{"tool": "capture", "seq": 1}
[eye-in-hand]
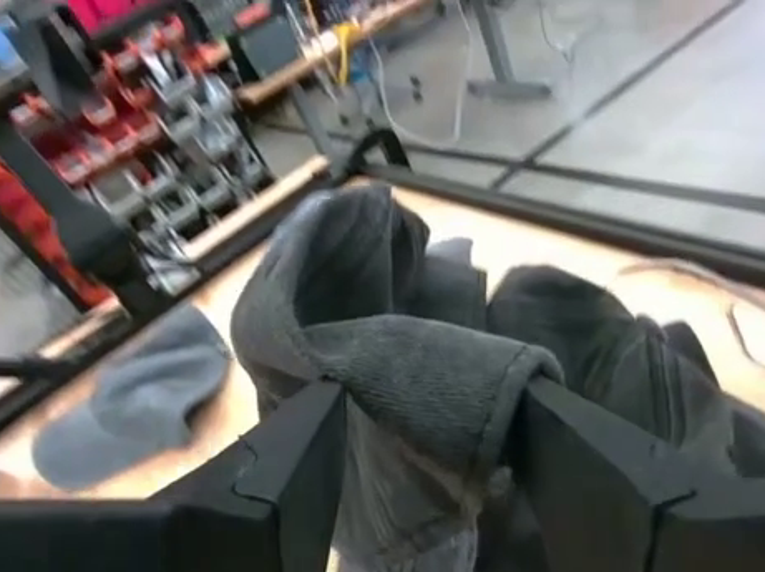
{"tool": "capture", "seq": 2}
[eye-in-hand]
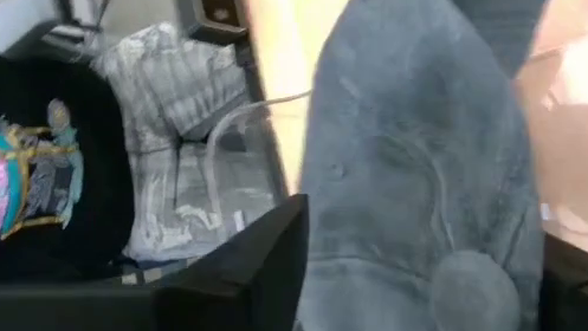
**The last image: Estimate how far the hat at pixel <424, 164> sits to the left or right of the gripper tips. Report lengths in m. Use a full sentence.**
The side-to-side move that centers the gripper on the hat at pixel <424, 164> is 0.01 m to the right.

